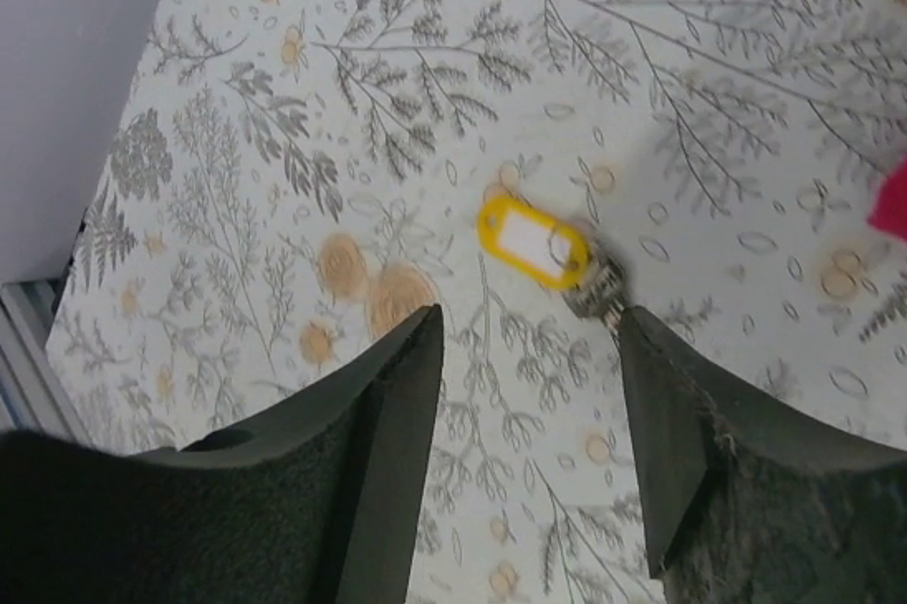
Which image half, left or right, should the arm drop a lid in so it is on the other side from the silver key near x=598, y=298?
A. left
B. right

A

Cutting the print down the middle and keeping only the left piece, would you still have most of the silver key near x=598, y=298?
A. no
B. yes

A

